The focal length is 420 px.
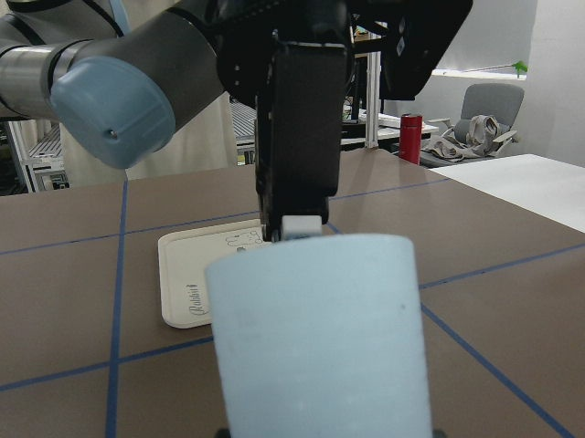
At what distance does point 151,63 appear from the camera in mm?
261

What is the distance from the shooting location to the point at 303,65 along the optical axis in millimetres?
159

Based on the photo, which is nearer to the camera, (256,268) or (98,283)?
(256,268)

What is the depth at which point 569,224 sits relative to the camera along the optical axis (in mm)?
1047

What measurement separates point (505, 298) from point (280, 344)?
571 mm

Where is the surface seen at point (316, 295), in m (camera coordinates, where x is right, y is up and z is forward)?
(0.006, -0.019, 0.105)

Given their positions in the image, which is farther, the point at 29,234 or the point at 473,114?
the point at 473,114

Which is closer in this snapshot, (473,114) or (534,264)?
(534,264)

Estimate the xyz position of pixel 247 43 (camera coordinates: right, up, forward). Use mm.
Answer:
(-23, 85, 206)

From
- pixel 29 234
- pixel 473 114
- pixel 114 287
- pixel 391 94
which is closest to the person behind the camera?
pixel 391 94

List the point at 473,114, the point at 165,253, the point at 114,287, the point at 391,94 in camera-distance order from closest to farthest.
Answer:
the point at 391,94
the point at 114,287
the point at 165,253
the point at 473,114

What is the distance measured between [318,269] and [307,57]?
9.1 centimetres

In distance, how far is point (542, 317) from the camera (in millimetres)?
546

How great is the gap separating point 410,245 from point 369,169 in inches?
43.48

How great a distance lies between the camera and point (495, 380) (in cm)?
45.1

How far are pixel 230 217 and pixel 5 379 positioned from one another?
507 millimetres

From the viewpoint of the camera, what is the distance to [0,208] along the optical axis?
1036 millimetres

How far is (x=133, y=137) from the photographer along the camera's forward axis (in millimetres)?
260

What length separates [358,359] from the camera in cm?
10.6

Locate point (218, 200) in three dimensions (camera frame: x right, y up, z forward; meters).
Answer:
(-0.181, 0.042, 1.022)

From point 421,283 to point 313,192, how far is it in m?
0.512

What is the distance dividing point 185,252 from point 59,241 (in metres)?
0.280

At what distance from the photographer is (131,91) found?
0.830 ft
